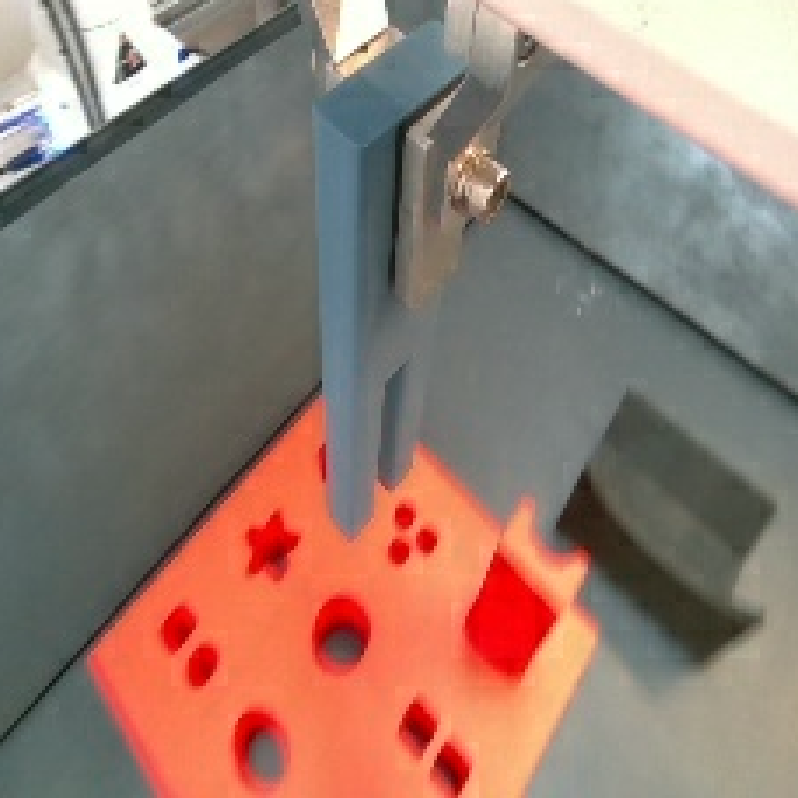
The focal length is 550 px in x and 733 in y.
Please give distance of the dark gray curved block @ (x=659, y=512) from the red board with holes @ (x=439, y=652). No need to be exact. 22 cm.
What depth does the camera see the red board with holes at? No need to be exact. 34 cm.
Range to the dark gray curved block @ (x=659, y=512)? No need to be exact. 43 cm.
